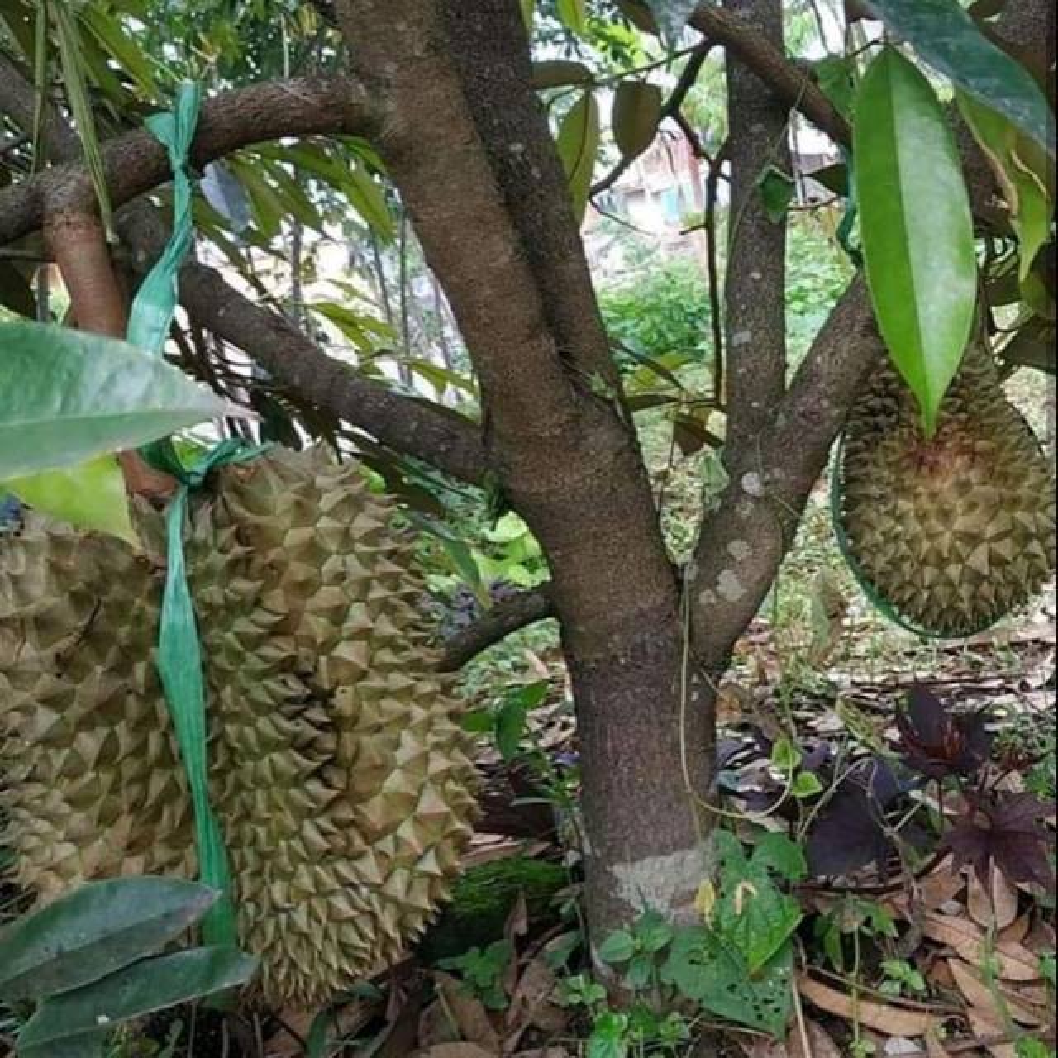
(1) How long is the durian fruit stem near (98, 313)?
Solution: 14.8 cm
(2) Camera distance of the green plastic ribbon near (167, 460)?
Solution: 97.0 cm
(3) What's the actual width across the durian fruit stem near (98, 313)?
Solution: 2.5 cm
